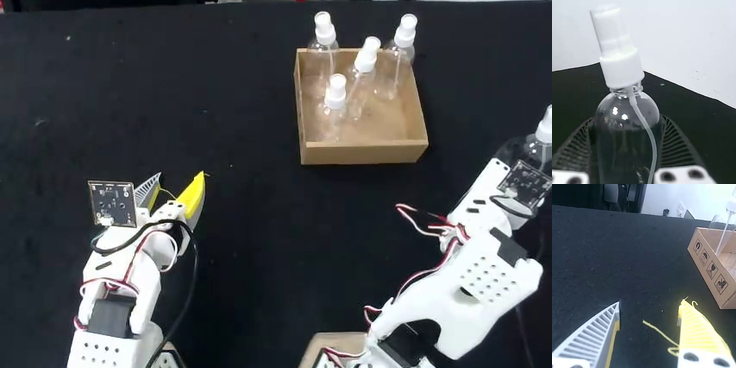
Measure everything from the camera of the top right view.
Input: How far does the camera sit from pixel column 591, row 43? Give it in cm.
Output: 67.1 cm from the camera.
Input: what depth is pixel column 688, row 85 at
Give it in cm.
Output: 43.1 cm, roughly.
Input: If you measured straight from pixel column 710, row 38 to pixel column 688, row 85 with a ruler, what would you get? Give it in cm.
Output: About 11.6 cm, straight-line.
